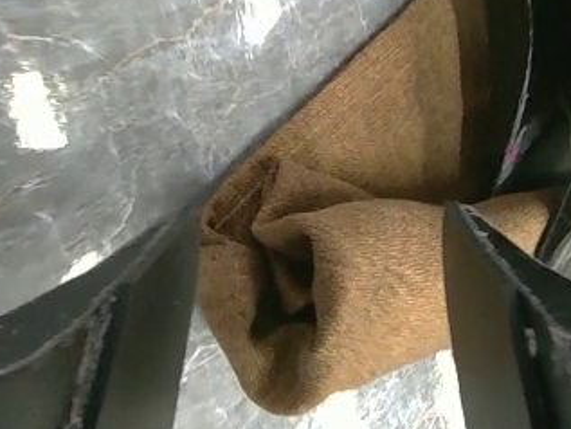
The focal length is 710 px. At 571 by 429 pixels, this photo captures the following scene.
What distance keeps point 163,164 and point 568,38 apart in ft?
0.432

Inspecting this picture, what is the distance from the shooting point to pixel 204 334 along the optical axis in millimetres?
198

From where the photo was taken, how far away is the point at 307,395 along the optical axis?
18.1cm

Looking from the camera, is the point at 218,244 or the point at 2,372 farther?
the point at 218,244

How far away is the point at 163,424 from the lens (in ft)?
0.402

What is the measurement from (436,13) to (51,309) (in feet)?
0.581

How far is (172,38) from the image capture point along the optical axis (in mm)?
177

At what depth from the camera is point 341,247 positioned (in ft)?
0.571

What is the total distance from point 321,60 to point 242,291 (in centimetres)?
7.2

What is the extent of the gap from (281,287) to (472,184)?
9.9 cm

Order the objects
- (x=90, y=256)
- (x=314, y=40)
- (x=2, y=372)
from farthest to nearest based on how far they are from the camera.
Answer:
(x=314, y=40) > (x=90, y=256) > (x=2, y=372)

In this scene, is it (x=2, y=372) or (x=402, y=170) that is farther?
(x=402, y=170)

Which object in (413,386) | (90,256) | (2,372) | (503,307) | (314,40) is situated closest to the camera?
(2,372)

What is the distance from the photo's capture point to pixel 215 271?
186 millimetres

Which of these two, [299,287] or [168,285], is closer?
[168,285]

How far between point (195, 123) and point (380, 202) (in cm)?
5.5

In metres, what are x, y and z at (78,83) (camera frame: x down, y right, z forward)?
(-0.031, -0.048, 0.165)

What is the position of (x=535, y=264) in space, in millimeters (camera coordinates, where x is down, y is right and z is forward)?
(8, 39, 109)

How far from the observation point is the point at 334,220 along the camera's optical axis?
0.180m

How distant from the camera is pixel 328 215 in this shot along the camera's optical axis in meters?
0.182

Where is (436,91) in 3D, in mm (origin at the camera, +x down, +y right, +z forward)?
(-42, 52, 238)

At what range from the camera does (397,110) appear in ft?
0.747

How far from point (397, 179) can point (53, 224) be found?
0.370 ft
